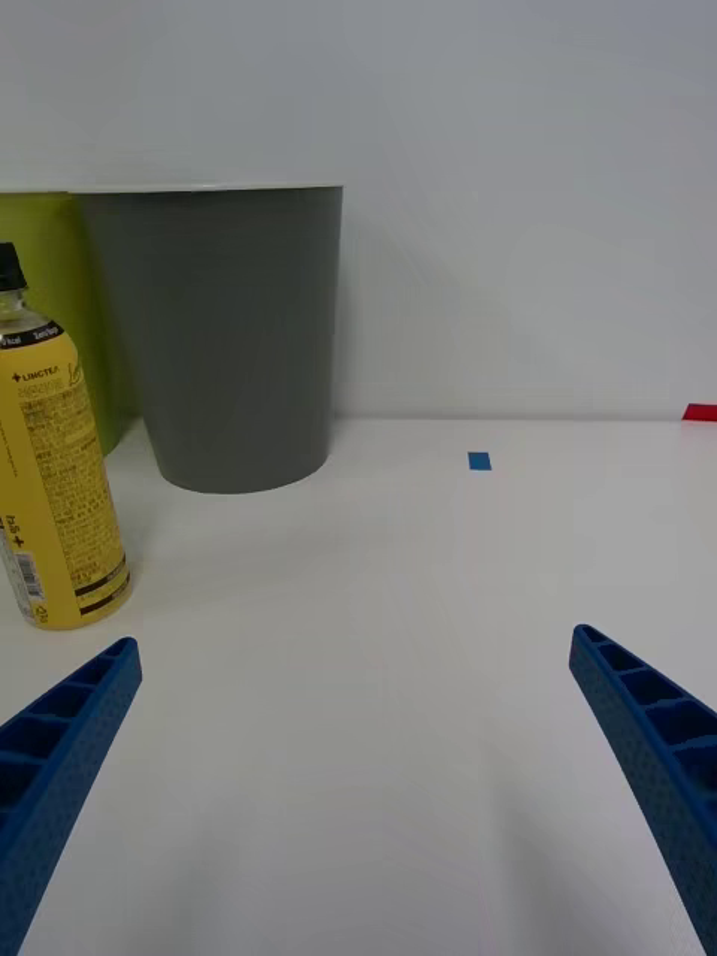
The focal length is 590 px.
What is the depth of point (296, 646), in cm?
32.6
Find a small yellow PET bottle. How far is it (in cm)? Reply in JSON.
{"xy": [53, 486], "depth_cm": 29.8}
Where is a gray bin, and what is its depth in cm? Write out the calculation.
Location: (224, 336)
Endpoints: (209, 191), (217, 493)
Size in the image = √((217 − 209)² + (493 − 191)²) = 302 px
Real size ≈ 22.7 cm
Distance = focal length × real size / size in the image = 590 × 22.7 / 302 = 44.3 cm
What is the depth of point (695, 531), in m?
0.428
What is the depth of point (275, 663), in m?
0.313
